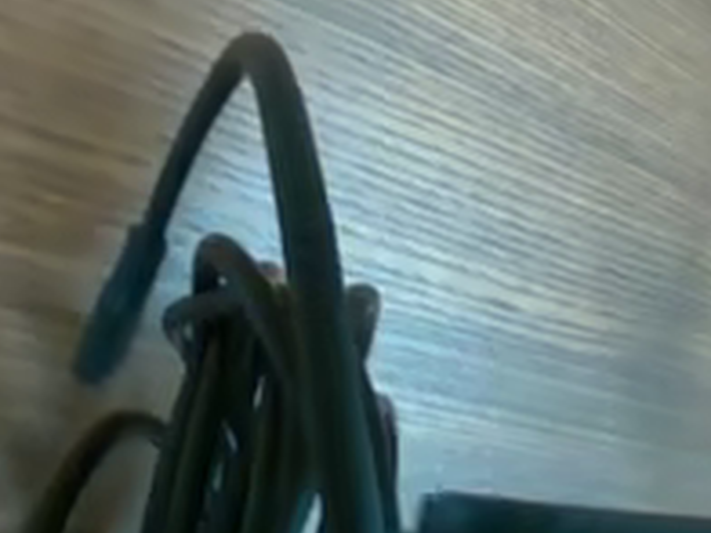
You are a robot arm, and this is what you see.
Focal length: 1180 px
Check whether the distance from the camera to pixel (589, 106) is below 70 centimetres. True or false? True
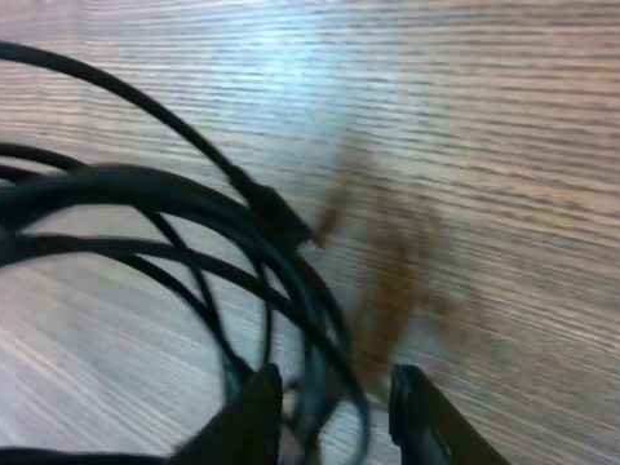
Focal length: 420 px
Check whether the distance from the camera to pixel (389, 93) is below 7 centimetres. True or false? False
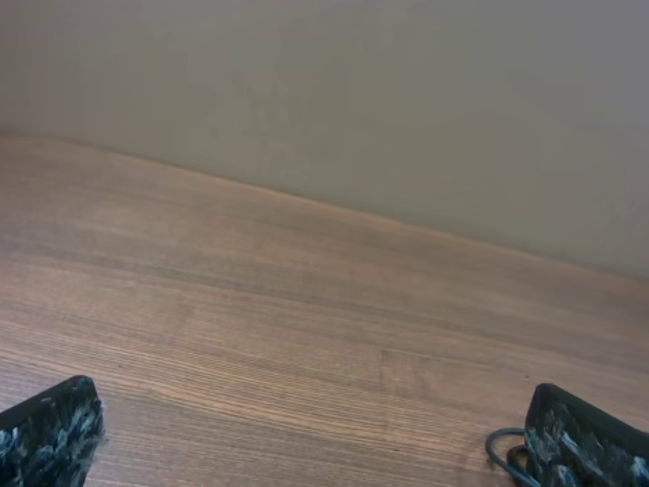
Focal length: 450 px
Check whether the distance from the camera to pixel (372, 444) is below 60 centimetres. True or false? True
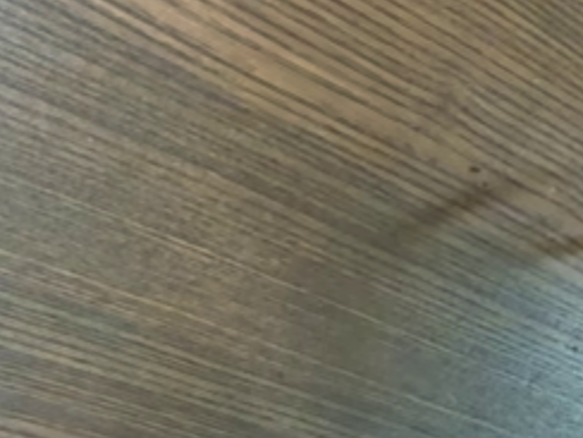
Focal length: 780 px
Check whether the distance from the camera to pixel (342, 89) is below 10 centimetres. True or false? False
